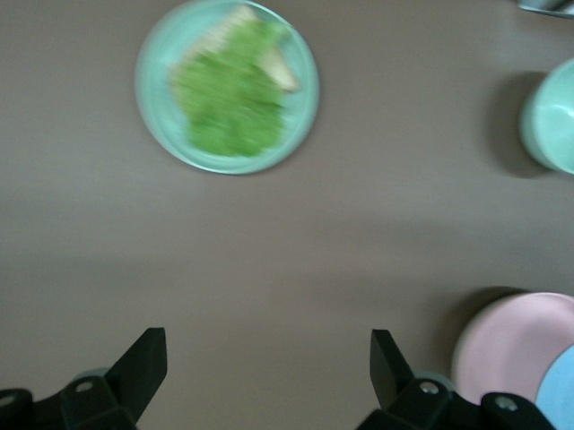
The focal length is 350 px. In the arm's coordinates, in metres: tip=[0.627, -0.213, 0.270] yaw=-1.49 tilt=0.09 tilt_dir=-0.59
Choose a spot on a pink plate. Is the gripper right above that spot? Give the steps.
Pink plate: pixel (507, 349)
Spot straight below the gripper: (270, 264)
Error right in the image ≈ 0.299 m
Error up in the image ≈ -0.116 m
Image right, in the arm's axes = (cos(yaw), sin(yaw)) = (cos(-1.49), sin(-1.49)) = (0.081, -0.997)
Image up, in the arm's axes = (-sin(yaw), cos(yaw)) = (0.997, 0.081)
Move = error right × image right + error up × image up = 0.299 × (0.081, -0.997) + (-0.116) × (0.997, 0.081) = (-0.091, -0.307) m
New position = tip + move = (0.627, -0.213) + (-0.091, -0.307) = (0.536, -0.520) m
Length of the move = √((-0.091)² + (-0.307)²) = 0.320 m
Lined up (within 0.02 m)? 0.320 ≥ 0.02, so no
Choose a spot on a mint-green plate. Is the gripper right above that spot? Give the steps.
Mint-green plate: pixel (186, 22)
Spot straight below the gripper: (270, 264)
Error right in the image ≈ -0.091 m
Error up in the image ≈ 0.287 m
Image right, in the arm's axes = (cos(yaw), sin(yaw)) = (cos(-1.49), sin(-1.49)) = (0.081, -0.997)
Image up, in the arm's axes = (-sin(yaw), cos(yaw)) = (0.997, 0.081)
Move = error right × image right + error up × image up = -0.091 × (0.081, -0.997) + 0.287 × (0.997, 0.081) = (0.279, 0.114) m
New position = tip + move = (0.627, -0.213) + (0.279, 0.114) = (0.906, -0.099) m
Length of the move = √(0.279² + 0.114²) = 0.301 m
Lined up (within 0.02 m)? 0.301 ≥ 0.02, so no
